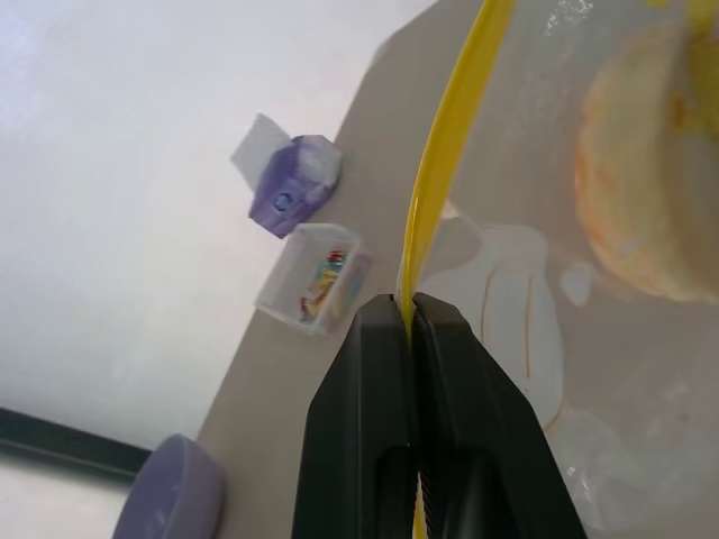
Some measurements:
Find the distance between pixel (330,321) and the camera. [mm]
423 mm
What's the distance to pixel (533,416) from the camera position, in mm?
65 mm
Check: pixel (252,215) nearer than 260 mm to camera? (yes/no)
no
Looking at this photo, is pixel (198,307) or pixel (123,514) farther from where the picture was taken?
pixel (198,307)
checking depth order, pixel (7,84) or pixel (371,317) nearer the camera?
pixel (371,317)
